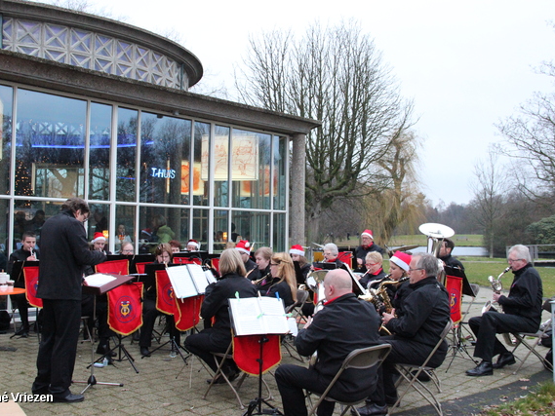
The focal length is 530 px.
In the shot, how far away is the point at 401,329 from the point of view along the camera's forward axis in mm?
5187

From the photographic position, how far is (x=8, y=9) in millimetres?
11701

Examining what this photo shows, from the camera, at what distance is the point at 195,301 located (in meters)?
6.82

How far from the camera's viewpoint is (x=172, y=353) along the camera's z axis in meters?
7.34

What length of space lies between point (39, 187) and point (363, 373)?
25.7 feet

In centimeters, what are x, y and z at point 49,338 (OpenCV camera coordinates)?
(-227, 130, 521)

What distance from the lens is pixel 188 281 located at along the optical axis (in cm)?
646

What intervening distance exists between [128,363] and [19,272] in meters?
2.45

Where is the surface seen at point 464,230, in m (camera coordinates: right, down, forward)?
(17.96, 2.15, 50.69)

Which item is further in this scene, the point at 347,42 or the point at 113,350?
the point at 347,42

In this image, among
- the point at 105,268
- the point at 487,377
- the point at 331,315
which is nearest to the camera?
the point at 331,315

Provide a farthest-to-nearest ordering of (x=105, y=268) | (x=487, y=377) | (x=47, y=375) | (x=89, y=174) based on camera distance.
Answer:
(x=89, y=174) → (x=105, y=268) → (x=487, y=377) → (x=47, y=375)

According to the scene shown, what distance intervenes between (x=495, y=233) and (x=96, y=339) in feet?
123

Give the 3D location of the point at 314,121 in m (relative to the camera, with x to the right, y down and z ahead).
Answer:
(1.00, -2.35, 14.26)

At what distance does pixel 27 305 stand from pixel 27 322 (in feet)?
0.90

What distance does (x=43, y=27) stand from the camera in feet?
39.8

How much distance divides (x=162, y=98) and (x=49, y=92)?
232 centimetres

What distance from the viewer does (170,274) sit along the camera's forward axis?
6.29m

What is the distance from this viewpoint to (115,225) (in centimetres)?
1083

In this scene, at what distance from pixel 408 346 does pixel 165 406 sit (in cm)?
245

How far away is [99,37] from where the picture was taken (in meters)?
12.9

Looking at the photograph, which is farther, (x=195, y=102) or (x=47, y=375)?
(x=195, y=102)

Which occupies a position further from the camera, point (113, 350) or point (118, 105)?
point (118, 105)
